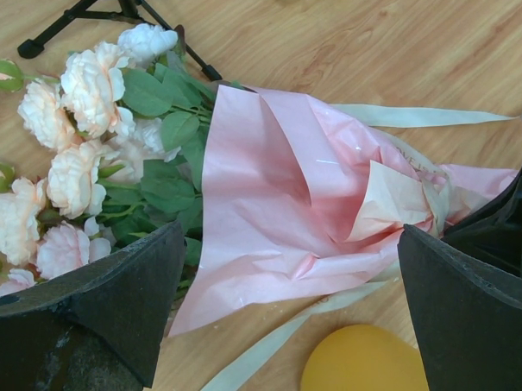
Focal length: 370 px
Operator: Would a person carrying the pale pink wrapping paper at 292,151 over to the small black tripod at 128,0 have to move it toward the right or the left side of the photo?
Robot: left
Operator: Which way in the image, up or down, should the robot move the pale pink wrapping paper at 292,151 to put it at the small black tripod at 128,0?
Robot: up
